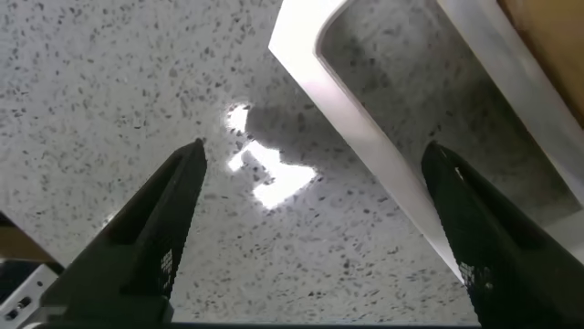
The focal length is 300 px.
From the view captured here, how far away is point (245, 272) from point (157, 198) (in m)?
0.111

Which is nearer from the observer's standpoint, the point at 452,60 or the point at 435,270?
the point at 452,60

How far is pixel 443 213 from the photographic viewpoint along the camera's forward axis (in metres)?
0.105

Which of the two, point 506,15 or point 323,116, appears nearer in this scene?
point 506,15

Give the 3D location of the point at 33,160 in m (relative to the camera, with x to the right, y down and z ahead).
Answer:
(-0.164, -0.005, 0.187)

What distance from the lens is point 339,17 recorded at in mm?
131

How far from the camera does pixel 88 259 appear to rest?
7.3 cm

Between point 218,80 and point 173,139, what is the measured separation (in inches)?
1.69

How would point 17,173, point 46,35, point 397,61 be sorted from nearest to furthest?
point 397,61 < point 46,35 < point 17,173

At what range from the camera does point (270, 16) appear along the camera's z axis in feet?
0.444

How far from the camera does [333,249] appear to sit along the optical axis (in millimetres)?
171

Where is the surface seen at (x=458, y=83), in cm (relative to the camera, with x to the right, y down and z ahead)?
(7.5, -3.8, 13.1)

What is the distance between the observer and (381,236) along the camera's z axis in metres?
0.163

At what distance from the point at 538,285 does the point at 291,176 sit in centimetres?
11.2

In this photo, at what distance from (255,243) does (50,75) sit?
5.93 inches

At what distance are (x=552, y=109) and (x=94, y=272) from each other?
163mm

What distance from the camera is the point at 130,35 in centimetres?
15.0

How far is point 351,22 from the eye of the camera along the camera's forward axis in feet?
0.428

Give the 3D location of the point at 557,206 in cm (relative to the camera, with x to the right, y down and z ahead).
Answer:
(12.9, 1.8, 14.2)

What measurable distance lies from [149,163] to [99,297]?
0.394 ft

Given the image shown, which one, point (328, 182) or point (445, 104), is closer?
point (445, 104)

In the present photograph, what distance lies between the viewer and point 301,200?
0.164 m

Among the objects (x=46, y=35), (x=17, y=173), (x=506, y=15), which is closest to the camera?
(x=506, y=15)
